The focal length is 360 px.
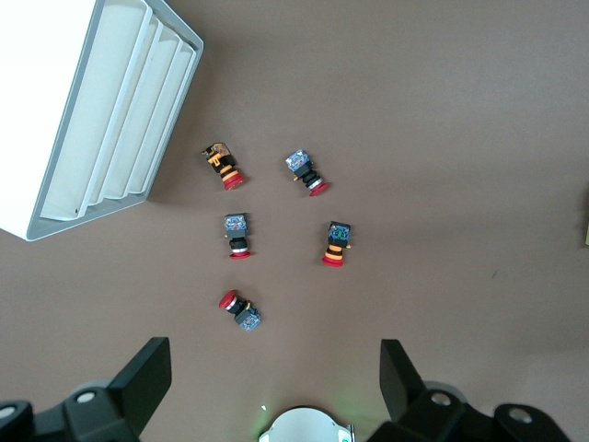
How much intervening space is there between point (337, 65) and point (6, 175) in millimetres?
475

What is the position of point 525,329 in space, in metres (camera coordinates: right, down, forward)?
(0.440, 0.201, 0.683)

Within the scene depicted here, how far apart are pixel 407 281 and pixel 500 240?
0.598ft

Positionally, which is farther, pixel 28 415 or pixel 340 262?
pixel 340 262

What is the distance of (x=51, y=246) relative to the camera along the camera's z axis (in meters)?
0.660

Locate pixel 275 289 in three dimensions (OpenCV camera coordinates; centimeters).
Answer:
(-4.1, 12.2, 67.3)

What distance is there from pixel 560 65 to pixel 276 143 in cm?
48.5

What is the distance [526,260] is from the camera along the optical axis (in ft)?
2.143

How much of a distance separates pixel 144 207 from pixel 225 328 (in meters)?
0.273

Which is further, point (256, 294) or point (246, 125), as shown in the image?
point (256, 294)

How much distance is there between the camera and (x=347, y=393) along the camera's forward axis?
2.358 feet

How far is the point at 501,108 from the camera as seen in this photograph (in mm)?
596

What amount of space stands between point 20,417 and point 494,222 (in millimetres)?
695

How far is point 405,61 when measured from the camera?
0.583 m

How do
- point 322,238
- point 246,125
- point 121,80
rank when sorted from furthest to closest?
point 322,238 > point 246,125 > point 121,80

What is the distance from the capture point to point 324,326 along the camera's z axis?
687mm

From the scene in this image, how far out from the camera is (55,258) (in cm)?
66.5

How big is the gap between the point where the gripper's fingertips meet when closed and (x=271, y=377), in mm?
602

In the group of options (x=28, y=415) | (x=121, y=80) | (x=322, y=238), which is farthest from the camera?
(x=322, y=238)

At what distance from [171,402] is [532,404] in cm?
73.6

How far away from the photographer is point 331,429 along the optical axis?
2.336ft

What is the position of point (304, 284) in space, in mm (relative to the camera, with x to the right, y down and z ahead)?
(13, 111, 669)

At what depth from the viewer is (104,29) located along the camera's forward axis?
0.343 meters

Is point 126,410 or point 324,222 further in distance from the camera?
point 324,222

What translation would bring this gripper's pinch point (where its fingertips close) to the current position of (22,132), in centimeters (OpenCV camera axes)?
(-25.2, -15.1, 17.3)

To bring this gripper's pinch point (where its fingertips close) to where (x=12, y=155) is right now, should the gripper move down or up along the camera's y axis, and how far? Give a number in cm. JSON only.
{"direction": "up", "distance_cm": 13.0}

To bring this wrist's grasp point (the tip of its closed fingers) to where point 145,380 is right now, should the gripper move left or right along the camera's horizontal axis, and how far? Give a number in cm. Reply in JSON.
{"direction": "left", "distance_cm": 4.4}
